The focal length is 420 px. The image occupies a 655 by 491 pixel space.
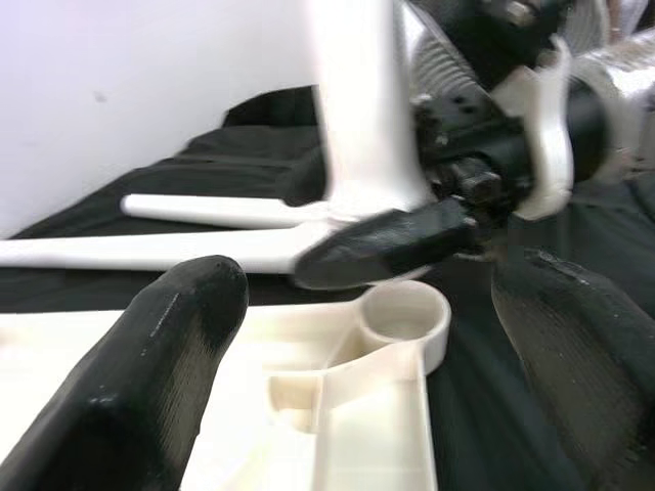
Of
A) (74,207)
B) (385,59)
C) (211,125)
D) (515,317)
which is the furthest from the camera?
(211,125)

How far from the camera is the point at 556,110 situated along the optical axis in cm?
15.7

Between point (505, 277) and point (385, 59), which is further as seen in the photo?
point (385, 59)

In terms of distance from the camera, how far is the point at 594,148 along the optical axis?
170mm

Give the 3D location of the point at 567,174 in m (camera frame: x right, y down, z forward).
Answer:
(0.092, -0.026, 0.164)

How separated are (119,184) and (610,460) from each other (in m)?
0.571

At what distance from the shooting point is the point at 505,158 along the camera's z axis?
0.160 meters

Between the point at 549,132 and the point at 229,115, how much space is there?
24.85 inches

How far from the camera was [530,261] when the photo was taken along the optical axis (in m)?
0.089

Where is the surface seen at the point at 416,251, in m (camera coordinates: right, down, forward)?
(0.029, 0.004, 0.146)

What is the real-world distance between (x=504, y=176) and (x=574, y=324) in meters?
0.102

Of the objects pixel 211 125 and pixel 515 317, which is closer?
pixel 515 317

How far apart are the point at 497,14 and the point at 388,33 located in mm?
36

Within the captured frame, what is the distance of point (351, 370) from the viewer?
198mm

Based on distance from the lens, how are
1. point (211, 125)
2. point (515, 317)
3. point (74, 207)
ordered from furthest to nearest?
point (211, 125) → point (74, 207) → point (515, 317)

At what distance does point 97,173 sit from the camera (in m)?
0.514

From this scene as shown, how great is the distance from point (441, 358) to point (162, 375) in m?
0.183

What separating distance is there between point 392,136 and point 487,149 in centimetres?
3.7

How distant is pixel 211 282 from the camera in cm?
8.3

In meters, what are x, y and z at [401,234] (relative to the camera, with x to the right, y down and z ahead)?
(0.024, -0.002, 0.147)

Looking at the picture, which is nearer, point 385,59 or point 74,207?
point 385,59

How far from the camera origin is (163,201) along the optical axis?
44.5 centimetres

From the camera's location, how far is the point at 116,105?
0.523 m
